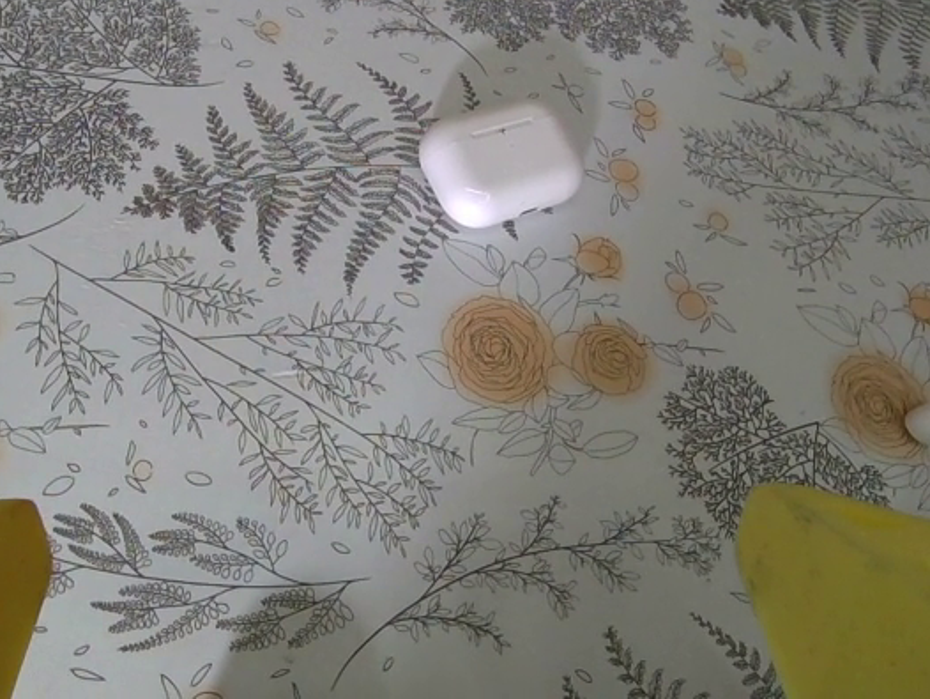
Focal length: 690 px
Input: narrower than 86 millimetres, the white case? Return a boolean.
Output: True
